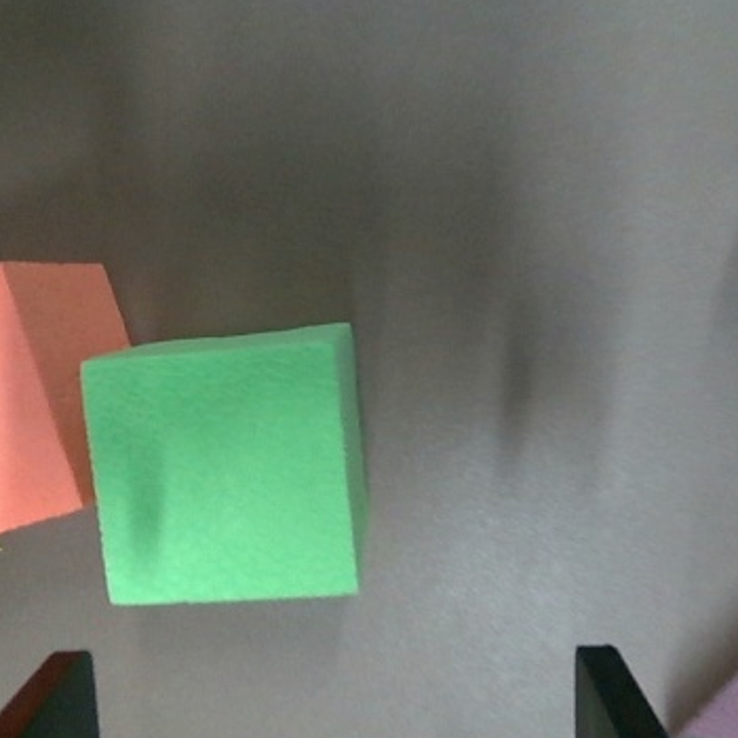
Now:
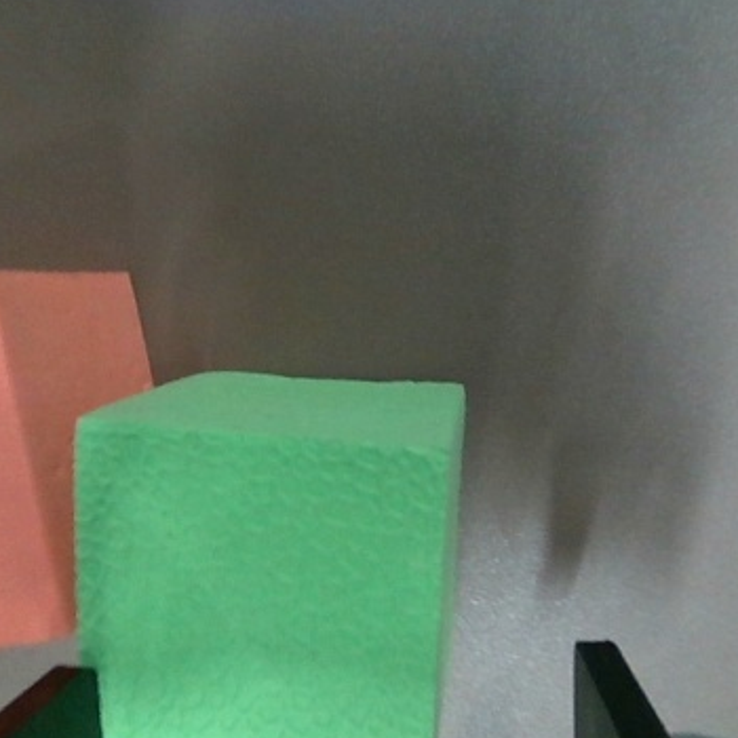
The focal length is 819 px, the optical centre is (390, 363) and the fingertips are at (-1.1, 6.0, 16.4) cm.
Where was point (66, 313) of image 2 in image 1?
[59, 290]
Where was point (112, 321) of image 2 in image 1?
[94, 297]
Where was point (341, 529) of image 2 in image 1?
[271, 406]
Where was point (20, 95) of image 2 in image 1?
[3, 143]
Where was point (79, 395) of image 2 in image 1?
[75, 347]
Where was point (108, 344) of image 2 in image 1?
[93, 313]
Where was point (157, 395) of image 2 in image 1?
[134, 348]
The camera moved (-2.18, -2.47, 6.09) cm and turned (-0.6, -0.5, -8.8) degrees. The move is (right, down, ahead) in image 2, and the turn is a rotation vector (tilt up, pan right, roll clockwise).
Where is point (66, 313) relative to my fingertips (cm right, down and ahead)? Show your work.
Match in image 1: (59, 290)
Lens distortion: small
With the camera's turn undone = (59, 290) rotated by (0.6, 0.5, 8.8) degrees = (82, 232)
Parallax in y = 232 - 313 = -81 px
Pixels from centre = 232 - 363 = -131 px
Depth = (focal length × move down - pixels from centre × move ahead) / parallax = (819 × (-2.47) - (-131) × 6.09) / (-81) = (-2022.93 - (-797.79)) / (-81) = -1225.14 / (-81) = 15.1 cm
Right of the camera = (x - centre x) × depth / focal length = (66 - 390) × 15.1 / 819 = -6.0 cm
Down from the camera = (y - centre y) × depth / focal length = (313 - 363) × 15.1 / 819 = -0.9 cm
From the fingertips = (right, down, depth) - fingertips = (-6.0, -0.9, 15.1) - (-1.1, 6.0, 16.4) = (-4.9, -6.9, -1.3) cm
Between the fingers? no
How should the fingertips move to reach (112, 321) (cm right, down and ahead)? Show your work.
Match in image 1: (94, 297)
Lens distortion: small
With the camera's turn undone = (94, 297) rotated by (0.6, 0.5, 8.8) degrees = (116, 245)
Parallax in y = 245 - 321 = -76 px
Pixels from centre = 245 - 363 = -118 px
Depth = (focal length × move down - pixels from centre × move ahead) / parallax = (819 × (-2.47) - (-118) × 6.09) / (-76) = (-2022.93 - (-718.62)) / (-76) = -1304.31 / (-76) = 17.2 cm
Right of the camera = (x - centre x) × depth / focal length = (112 - 390) × 17.2 / 819 = -5.8 cm
Down from the camera = (y - centre y) × depth / focal length = (321 - 363) × 17.2 / 819 = -0.9 cm
From the fingertips = (right, down, depth) - fingertips = (-5.8, -0.9, 17.2) - (-1.1, 6.0, 16.4) = (-4.7, -6.9, 0.8) cm
Between the fingers? no
